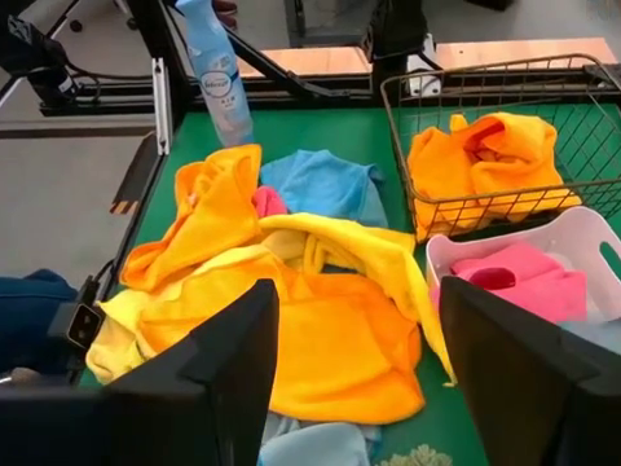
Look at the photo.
**Question:** Please estimate how far the spot at pixel (52,26) lies from the spot at pixel (434,300). I need it in inches. Number only.
**Answer:** 134.4

**Question:** How far from the camera would you say the spot at pixel (449,344) is (inches)? Number only.
**Answer:** 3.9

**Question:** Which of the spot at pixel (108,249) and the spot at pixel (434,300) is at the front, depth-wise?
**Answer:** spot at pixel (434,300)

